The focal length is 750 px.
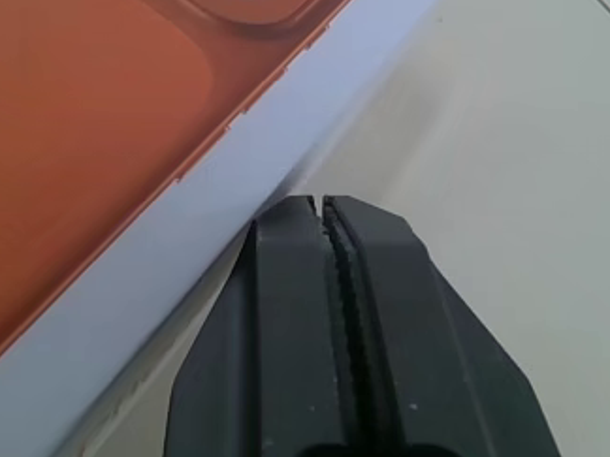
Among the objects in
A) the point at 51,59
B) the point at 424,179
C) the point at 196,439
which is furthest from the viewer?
the point at 424,179

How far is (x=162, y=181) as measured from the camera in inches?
3.32

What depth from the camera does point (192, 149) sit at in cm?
8.8

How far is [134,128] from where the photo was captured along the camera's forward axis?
0.283 feet

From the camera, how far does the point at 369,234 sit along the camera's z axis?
85 mm

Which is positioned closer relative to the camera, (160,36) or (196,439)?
(196,439)

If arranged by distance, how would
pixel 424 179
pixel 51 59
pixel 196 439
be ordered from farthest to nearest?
1. pixel 424 179
2. pixel 51 59
3. pixel 196 439

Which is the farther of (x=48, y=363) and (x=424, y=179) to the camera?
(x=424, y=179)

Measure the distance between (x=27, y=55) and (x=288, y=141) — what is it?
3.4 cm

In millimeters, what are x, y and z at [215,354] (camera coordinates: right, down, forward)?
(-9, 12, 72)

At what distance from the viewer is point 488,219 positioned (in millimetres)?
162

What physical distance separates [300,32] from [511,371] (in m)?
0.056

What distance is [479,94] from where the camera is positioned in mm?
180

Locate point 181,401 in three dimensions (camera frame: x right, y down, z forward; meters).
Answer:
(-0.011, 0.016, 0.069)

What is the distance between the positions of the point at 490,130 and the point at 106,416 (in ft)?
0.411

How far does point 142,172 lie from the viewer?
0.084 meters

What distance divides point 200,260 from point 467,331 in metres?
0.029

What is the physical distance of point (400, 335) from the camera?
0.067 meters

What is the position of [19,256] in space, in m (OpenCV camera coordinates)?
(-0.029, 0.003, 0.075)

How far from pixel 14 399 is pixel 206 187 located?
0.031 metres

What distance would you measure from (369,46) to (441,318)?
51mm

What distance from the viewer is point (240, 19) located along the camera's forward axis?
101mm

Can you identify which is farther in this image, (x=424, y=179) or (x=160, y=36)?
(x=424, y=179)
